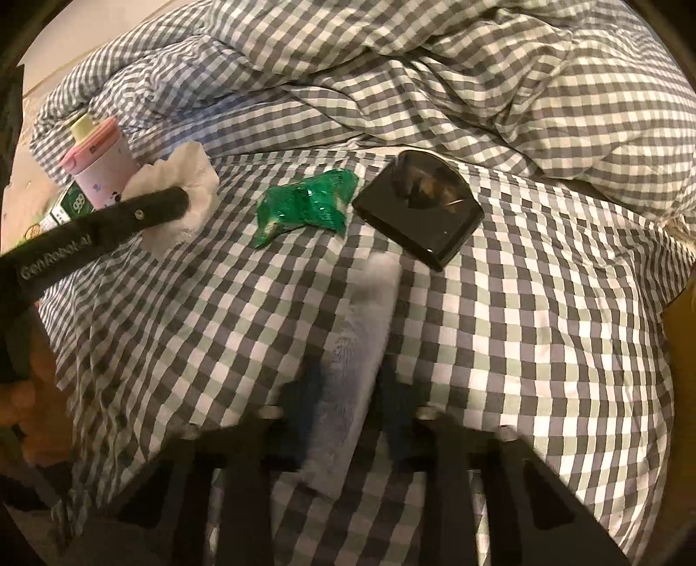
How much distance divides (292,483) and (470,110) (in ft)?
0.972

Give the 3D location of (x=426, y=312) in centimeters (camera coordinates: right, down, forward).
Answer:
(4.1, 1.1, 13.7)

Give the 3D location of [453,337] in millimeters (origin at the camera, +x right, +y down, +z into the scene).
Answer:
(53, 23, 127)

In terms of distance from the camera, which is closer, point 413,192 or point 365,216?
point 413,192

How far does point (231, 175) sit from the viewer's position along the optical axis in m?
0.239

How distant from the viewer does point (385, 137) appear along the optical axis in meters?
0.231

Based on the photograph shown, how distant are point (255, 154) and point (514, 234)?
0.845 ft

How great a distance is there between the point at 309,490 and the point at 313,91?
0.988ft

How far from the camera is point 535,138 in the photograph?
0.531 ft

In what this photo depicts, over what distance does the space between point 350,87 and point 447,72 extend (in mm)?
92

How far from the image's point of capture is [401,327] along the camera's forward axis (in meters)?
0.134

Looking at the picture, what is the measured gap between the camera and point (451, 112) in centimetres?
19.6

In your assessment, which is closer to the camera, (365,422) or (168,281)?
(365,422)

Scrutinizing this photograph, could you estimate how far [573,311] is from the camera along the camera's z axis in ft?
0.397

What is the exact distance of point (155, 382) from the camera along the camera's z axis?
124mm

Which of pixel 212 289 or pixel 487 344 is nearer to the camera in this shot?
pixel 487 344

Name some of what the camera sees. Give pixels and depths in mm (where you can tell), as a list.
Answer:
- white tube (361, 348): 110 mm
- pink bottle (103, 167)
- green wrapper (305, 207): 168 mm
- black glossy case (420, 208): 139 mm

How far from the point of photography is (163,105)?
0.204m
